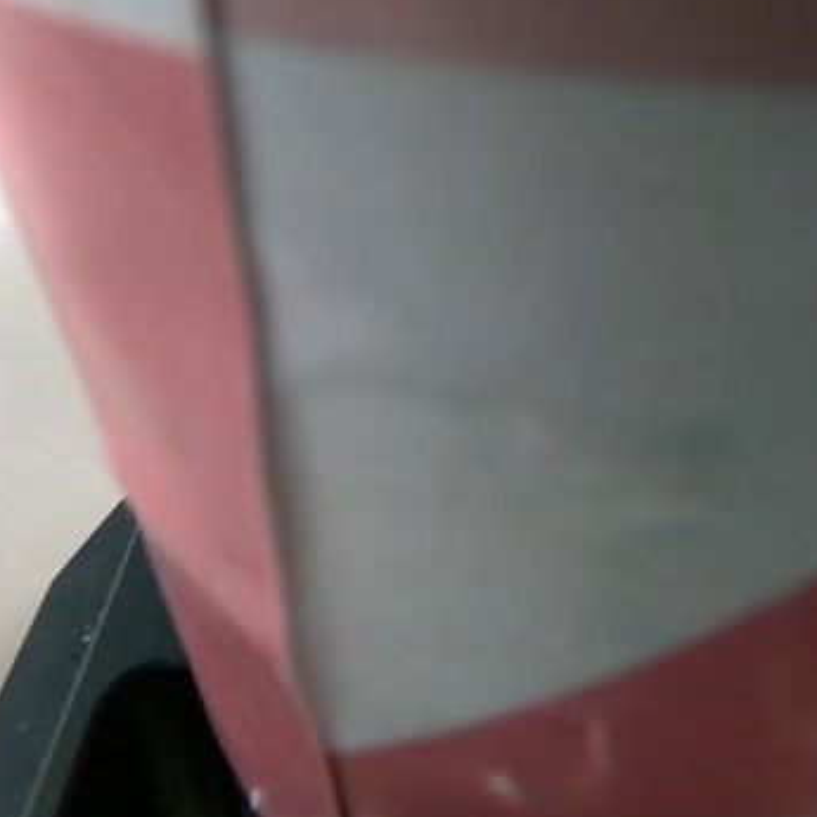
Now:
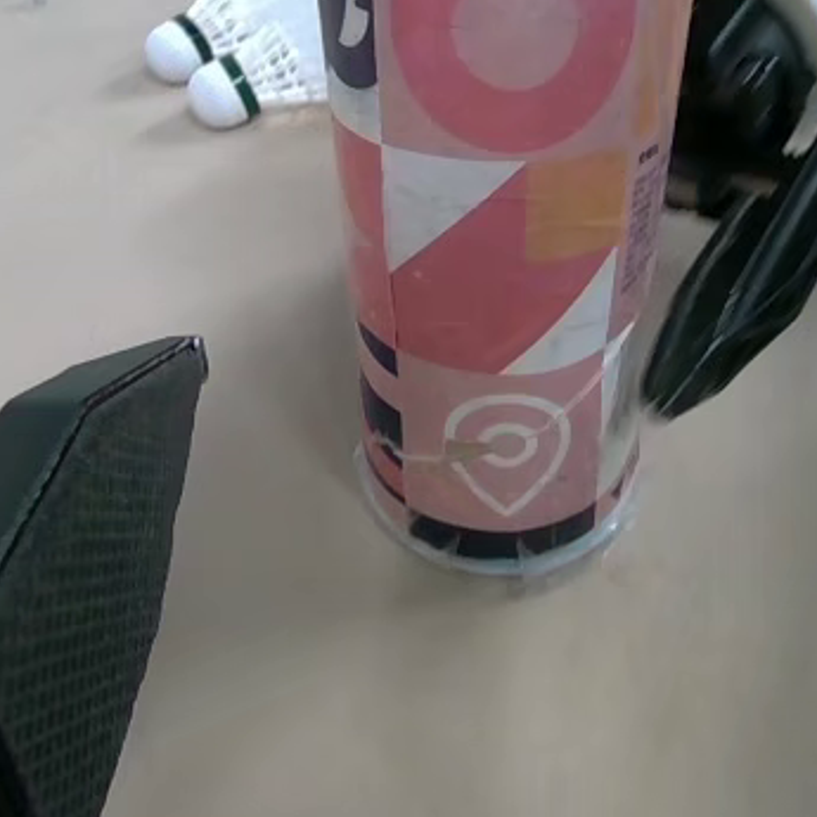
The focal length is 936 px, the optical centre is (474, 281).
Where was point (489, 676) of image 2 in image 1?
out of view
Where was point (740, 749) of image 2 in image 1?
out of view
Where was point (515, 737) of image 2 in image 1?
out of view
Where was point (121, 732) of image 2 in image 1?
on the gripper
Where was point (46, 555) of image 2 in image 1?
on the gripper
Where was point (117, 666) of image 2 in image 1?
on the gripper
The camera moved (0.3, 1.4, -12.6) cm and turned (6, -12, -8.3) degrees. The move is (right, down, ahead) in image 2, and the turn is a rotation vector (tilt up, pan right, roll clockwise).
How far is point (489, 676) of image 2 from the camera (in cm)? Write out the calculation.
Match in image 1: out of view, so can't triangulate
Depth by eye ≈ 16.0 cm
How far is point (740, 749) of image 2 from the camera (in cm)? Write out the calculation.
Match in image 1: out of view, so can't triangulate
Depth by eye ≈ 14.9 cm
